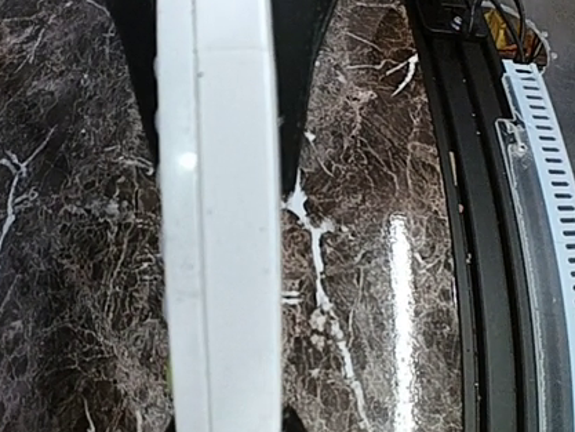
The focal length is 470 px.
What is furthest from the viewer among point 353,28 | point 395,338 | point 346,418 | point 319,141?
point 353,28

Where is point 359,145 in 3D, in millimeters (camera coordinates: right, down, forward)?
(55, -53, 357)

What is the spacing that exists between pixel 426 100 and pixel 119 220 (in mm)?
264

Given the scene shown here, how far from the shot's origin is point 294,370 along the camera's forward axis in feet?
0.942

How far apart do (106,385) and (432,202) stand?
0.848 feet

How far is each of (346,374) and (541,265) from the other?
16.7 cm

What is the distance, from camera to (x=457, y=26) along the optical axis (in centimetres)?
40.6

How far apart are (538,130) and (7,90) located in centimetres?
47.6

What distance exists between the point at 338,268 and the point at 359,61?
186mm

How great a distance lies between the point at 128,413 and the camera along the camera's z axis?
26.8 centimetres

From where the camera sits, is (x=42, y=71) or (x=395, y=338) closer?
(x=395, y=338)

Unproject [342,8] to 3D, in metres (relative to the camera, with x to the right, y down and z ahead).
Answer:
(0.057, -0.195, 0.420)

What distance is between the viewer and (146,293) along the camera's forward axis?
11.86 inches

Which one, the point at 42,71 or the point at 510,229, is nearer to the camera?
the point at 510,229

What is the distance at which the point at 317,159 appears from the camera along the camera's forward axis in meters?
0.350

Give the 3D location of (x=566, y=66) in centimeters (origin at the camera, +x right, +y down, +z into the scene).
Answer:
(28.7, -14.2, 40.8)

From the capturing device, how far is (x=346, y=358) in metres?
0.292

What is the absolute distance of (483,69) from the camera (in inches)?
15.60

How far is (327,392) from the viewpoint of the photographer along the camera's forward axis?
0.925 feet

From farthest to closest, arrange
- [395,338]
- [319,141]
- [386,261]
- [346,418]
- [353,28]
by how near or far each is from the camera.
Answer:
[353,28]
[319,141]
[386,261]
[395,338]
[346,418]

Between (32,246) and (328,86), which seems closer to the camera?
(32,246)

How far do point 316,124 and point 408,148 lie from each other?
0.245 feet

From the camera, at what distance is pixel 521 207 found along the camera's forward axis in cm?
33.9
